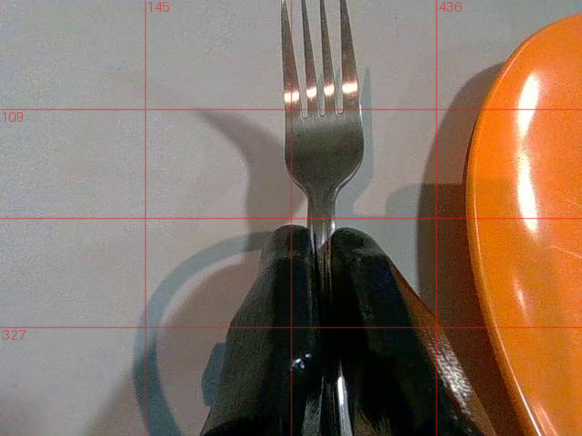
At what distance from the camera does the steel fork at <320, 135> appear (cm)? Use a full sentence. The distance from the camera to the steel fork at <320, 135> comes out to 12.0 centimeters.
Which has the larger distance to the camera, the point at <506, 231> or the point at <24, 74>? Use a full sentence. Of the point at <506, 231> and the point at <24, 74>, the more remote from the camera is the point at <24, 74>.
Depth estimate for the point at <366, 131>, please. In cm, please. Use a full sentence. Seen from the camera, the point at <366, 131> lies at a depth of 12.6 centimeters.
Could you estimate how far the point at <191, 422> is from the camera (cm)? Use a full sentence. Relative to the camera, the point at <191, 422> sits at a depth of 9.0 centimeters.
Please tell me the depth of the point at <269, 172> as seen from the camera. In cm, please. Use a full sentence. The z-distance from the camera to the point at <269, 172> is 11.9 centimeters.
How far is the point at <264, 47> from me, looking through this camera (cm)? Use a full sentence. The distance between the lens and the point at <264, 47> is 14.6 centimeters.
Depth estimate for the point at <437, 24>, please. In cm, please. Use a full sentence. The point at <437, 24> lies at roughly 16.2 centimeters from the camera.
